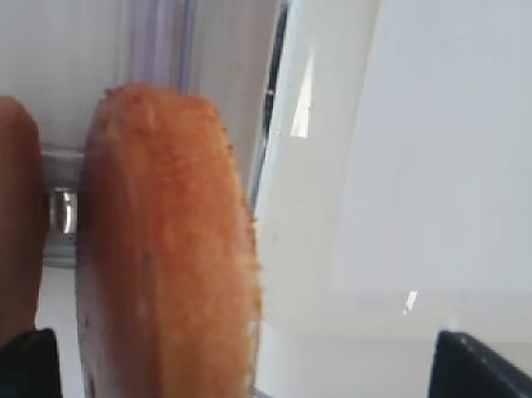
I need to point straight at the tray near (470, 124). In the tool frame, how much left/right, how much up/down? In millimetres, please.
You'd move 68 mm to the right and 26 mm up.

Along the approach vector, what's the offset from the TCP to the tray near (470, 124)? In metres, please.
0.079 m along the approach axis.

